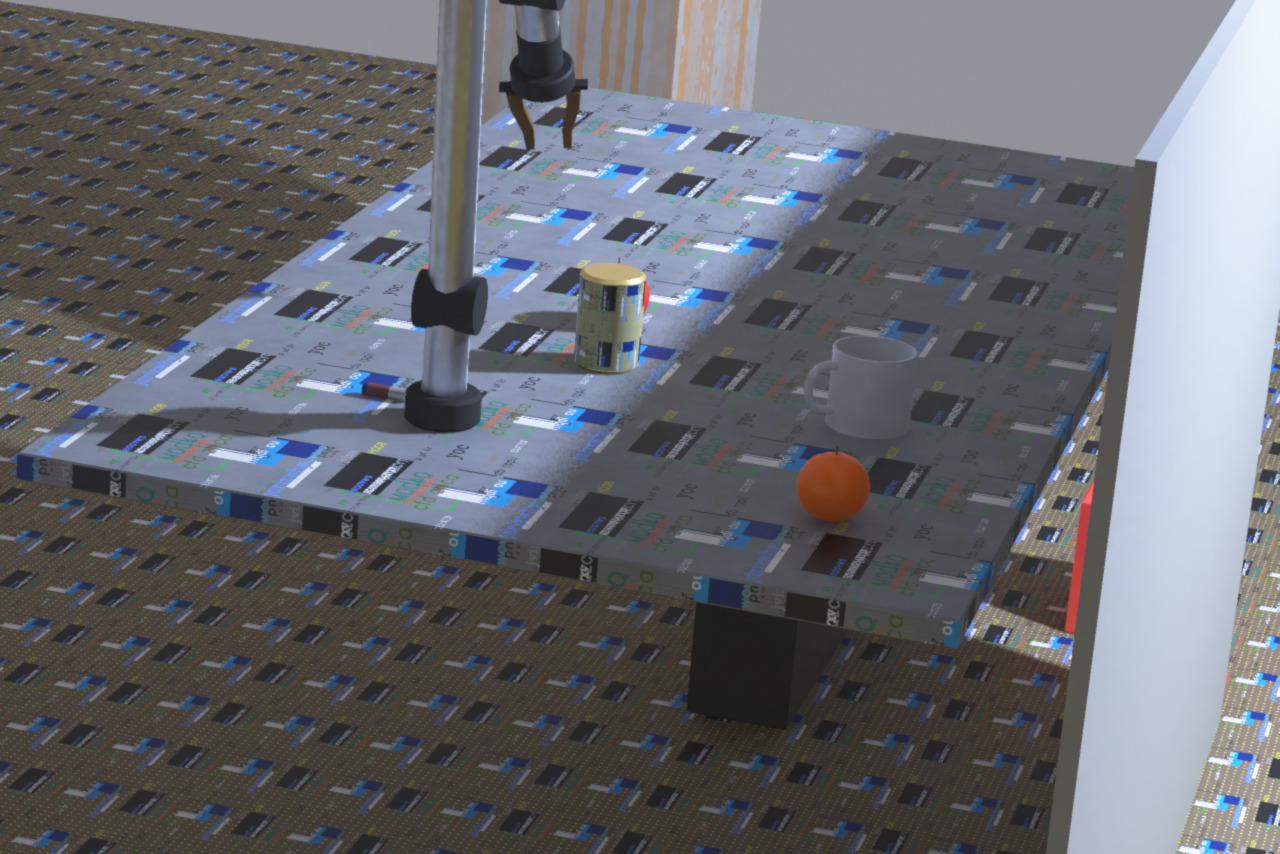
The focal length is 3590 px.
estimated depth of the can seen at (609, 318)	3.99 meters
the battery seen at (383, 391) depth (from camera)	3.87 meters
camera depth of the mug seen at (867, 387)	3.86 meters
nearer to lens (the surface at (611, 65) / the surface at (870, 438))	The surface at (870, 438)
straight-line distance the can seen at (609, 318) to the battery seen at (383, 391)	0.28 meters
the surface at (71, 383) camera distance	6.29 meters
